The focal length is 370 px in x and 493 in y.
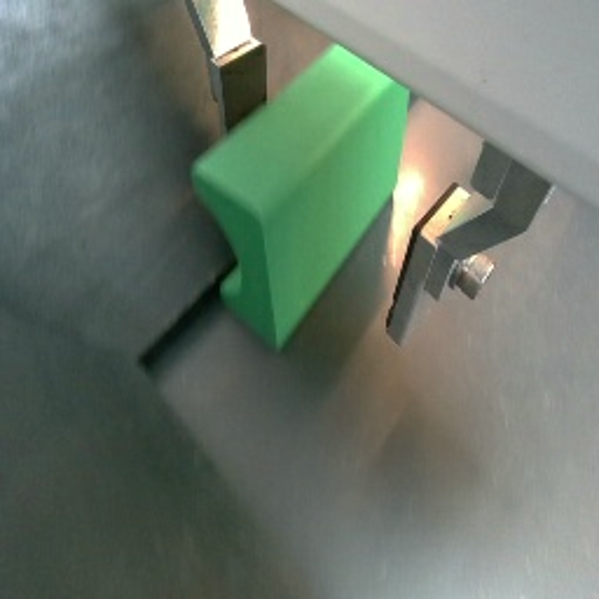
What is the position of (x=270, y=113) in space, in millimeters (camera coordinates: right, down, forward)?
(-9, -55, 143)

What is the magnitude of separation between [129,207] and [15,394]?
71mm

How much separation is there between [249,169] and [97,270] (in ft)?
0.23

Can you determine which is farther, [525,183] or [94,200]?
[94,200]

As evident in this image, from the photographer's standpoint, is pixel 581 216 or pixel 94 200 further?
pixel 581 216

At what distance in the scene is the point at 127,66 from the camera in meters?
0.16

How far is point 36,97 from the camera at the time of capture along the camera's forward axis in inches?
5.52

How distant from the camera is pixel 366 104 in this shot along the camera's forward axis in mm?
144

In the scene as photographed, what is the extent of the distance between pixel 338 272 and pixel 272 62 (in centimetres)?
9.2

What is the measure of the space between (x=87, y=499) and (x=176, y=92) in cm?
13.3

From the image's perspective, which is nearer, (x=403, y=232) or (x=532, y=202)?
(x=532, y=202)

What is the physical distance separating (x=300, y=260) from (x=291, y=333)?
3.0cm

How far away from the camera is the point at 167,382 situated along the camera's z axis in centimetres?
15.5

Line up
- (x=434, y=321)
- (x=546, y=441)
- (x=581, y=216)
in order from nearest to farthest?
(x=546, y=441) → (x=434, y=321) → (x=581, y=216)

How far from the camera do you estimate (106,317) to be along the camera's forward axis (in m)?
0.15

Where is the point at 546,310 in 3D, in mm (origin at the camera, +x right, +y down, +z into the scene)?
(113, 3, 161)

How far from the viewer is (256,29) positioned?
0.19 meters

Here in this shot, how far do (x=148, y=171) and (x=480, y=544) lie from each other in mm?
165

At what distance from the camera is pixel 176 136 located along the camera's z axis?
16.5 centimetres

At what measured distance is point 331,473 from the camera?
0.13 m

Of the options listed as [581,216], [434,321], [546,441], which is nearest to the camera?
[546,441]

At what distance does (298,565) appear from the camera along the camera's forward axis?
4.69 inches

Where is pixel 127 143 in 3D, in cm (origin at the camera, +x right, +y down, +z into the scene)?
(-7.0, -5.0, 15.5)
